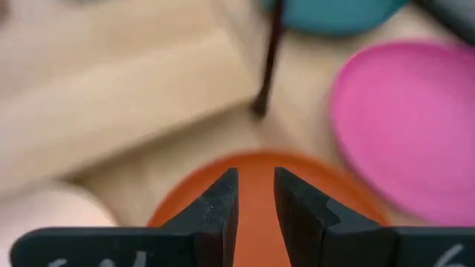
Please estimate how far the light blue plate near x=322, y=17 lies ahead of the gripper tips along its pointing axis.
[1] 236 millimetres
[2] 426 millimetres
1
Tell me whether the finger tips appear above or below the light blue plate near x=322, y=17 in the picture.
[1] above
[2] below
2
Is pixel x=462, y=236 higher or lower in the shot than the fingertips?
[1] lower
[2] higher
1
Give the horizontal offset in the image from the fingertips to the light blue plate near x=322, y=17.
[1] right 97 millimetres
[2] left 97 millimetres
1
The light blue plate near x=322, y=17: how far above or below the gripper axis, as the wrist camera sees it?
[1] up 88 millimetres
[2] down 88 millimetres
1
